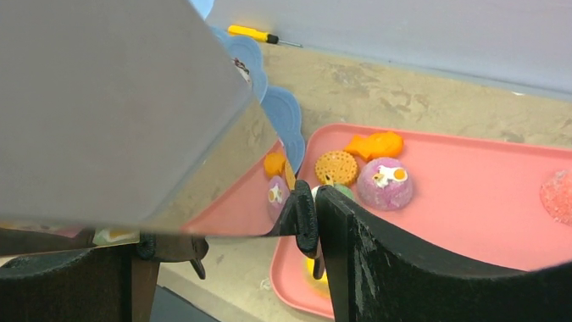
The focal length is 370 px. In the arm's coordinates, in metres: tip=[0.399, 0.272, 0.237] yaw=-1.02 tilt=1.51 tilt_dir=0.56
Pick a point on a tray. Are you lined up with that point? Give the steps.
Tray: at (473, 216)
Going straight down, the gripper lands at: (303, 315)
Offset right in the image ≈ 0.173 m
Offset up in the image ≈ 0.081 m
Image right, in the arm's axes = (cos(yaw), sin(yaw)) = (cos(-1.02), sin(-1.02)) = (0.523, -0.852)
Image up, in the arm's axes = (-sin(yaw), cos(yaw)) = (0.852, 0.523)
Move = offset right * image right + offset up * image up = 0.173 * (0.523, -0.852) + 0.081 * (0.852, 0.523) = (0.159, -0.105) m
Target = tip + move = (0.399, 0.272) + (0.159, -0.105) = (0.558, 0.167) m
Length of the move = sqrt(0.159^2 + (-0.105)^2) = 0.191 m
Lined up (within 0.02 m)? 0.191 >= 0.02, so no
